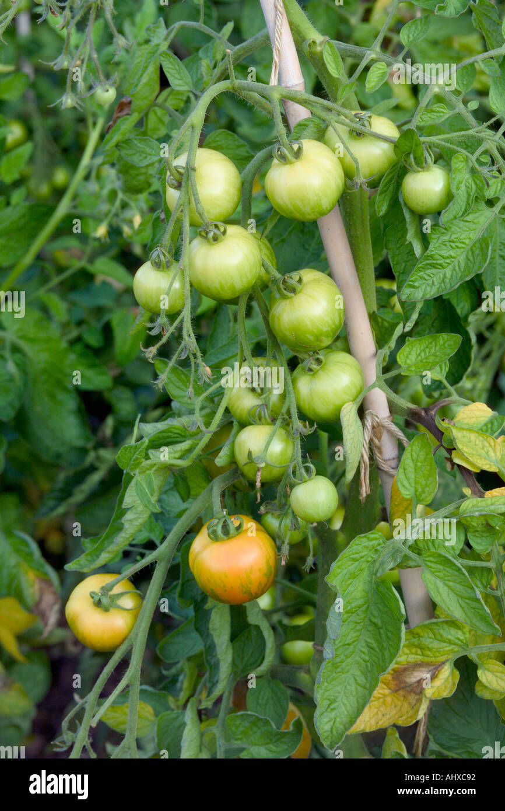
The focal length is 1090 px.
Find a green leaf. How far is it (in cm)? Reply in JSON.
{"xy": [356, 638], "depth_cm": 65.0}
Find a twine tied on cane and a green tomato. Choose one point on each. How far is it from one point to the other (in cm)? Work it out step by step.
Twine tied on cane: pixel (375, 442), depth ≈ 71.8 cm
Green tomato: pixel (308, 312), depth ≈ 65.2 cm
Gap across the image ≈ 9.3 cm
Depth gap = 71.8 - 65.2 = 6.6 cm
Total distance = √(gap across the image² + depth gap²) = √(9.3² + 6.6²) = 11.4 cm
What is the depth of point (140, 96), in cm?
77.0
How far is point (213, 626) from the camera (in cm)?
76.0
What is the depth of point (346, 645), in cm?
64.8
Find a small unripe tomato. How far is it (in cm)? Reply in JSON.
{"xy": [234, 563], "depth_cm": 69.0}
